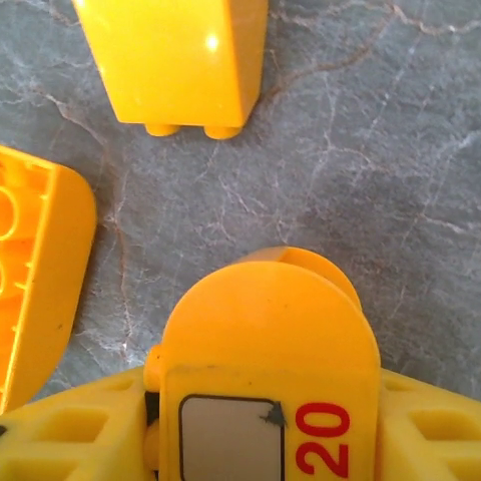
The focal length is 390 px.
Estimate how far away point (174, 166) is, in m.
0.104
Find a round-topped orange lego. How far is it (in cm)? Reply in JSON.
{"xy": [271, 321], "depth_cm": 6.6}
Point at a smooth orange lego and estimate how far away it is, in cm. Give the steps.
Pixel: (176, 60)
Edges: (98, 69), (262, 69)
Apparent span = 262 - 98 = 164 px
Actual span: about 3.6 cm
Depth = focal length * actual span / apparent span = 390 * 3.6 / 164 = 8.6 cm
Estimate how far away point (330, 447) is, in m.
0.066
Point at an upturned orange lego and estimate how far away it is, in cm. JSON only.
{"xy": [5, 272], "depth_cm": 9.1}
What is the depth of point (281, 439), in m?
0.066
